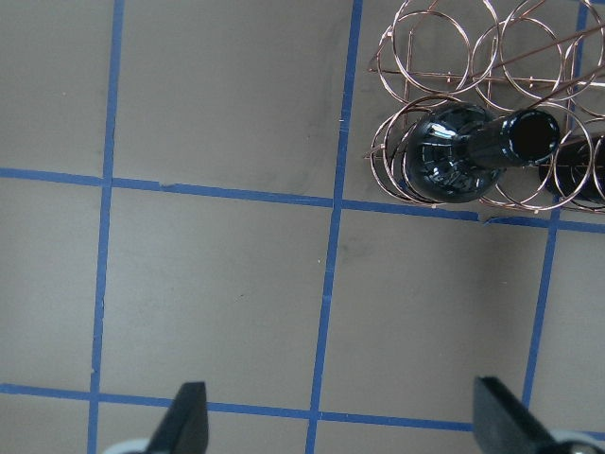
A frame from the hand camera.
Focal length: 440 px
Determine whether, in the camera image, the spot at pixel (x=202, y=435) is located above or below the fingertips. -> below
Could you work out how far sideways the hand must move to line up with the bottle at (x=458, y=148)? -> right: 87 millimeters
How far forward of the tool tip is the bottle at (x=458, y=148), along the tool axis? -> 130 millimeters
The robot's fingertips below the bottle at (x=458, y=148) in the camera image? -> yes
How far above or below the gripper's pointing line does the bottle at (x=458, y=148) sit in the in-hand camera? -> up: 97 millimeters
